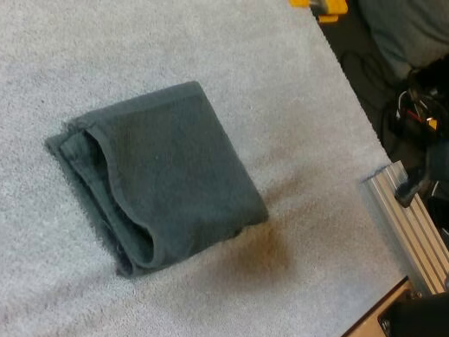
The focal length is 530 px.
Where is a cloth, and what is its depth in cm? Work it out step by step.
Location: (161, 181)
Edge pixels: (117, 104), (197, 251)
Apparent size = √((197 - 117)² + (251 - 104)²) = 167 px
Physical size ≈ 14.4 cm
Depth = focal length × physical size / apparent size = 530 × 14.4 / 167 = 45.7 cm
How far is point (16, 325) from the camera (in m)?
0.350
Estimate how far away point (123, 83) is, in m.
0.467
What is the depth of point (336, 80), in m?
0.688
